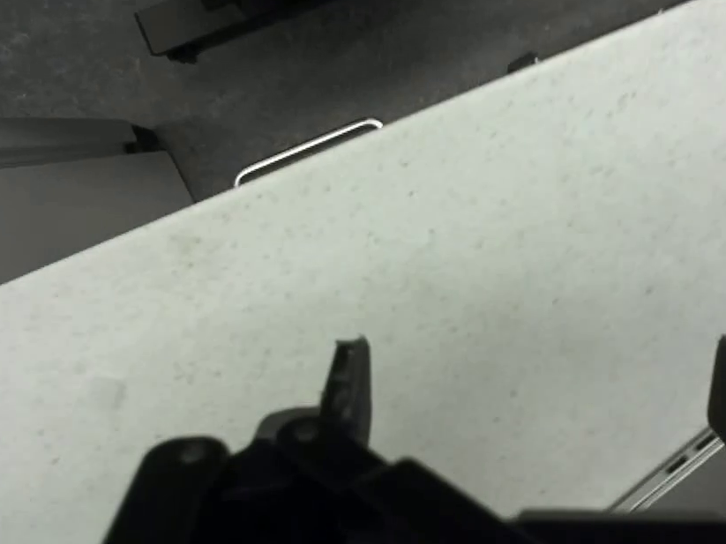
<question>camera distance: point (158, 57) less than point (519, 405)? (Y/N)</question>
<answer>N</answer>
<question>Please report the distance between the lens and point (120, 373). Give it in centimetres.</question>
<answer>about 33.4 cm</answer>
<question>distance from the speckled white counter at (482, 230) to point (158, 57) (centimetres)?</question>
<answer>about 102.4 cm</answer>
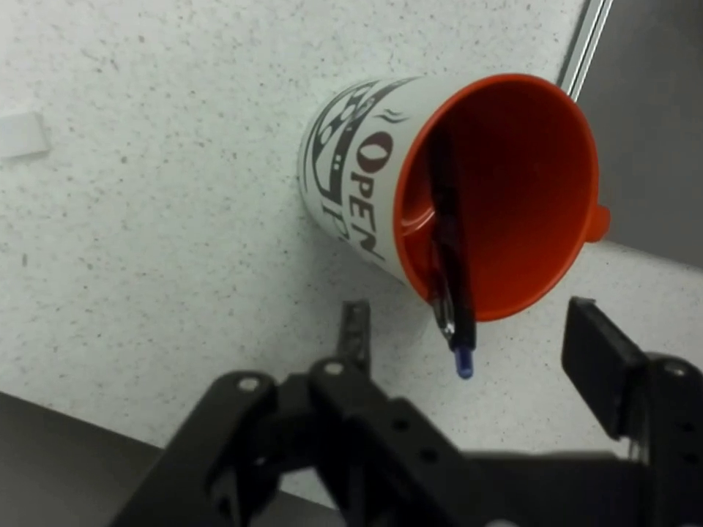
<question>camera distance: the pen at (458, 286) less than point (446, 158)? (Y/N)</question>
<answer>Y</answer>
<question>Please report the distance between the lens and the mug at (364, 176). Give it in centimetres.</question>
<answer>about 18.1 cm</answer>
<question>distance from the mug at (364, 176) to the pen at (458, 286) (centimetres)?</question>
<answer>about 5.0 cm</answer>
